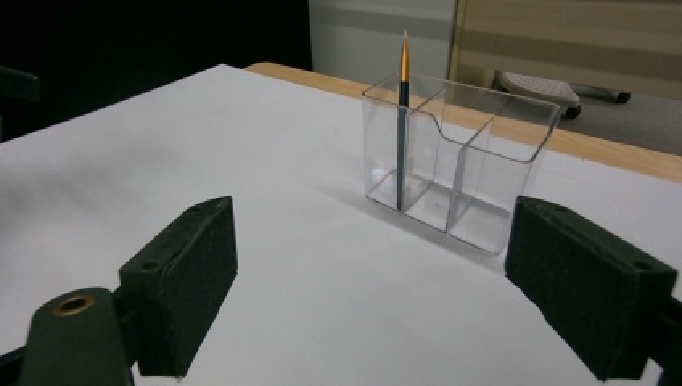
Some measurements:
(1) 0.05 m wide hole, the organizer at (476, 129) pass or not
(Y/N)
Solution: N
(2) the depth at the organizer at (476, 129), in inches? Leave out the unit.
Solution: 10.8
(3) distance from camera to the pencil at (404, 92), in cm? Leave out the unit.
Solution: 27.9
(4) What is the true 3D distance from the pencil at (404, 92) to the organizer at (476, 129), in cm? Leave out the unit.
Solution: 6.4
